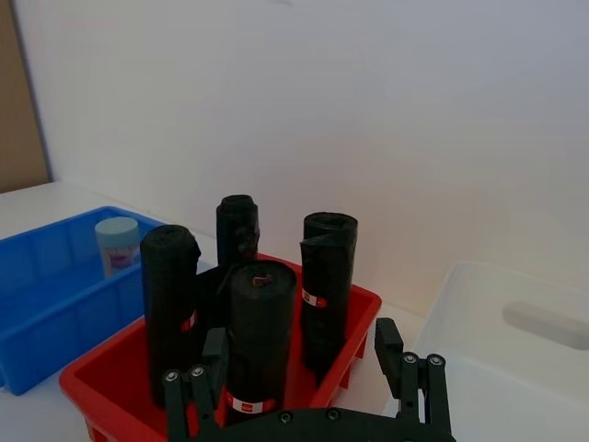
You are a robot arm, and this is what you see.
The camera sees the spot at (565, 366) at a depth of 0.34 m.
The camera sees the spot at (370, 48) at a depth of 0.39 m.
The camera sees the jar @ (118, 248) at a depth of 0.44 m.
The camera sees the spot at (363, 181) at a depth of 0.45 m.
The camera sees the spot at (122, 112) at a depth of 0.63 m.
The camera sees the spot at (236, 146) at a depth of 0.53 m.
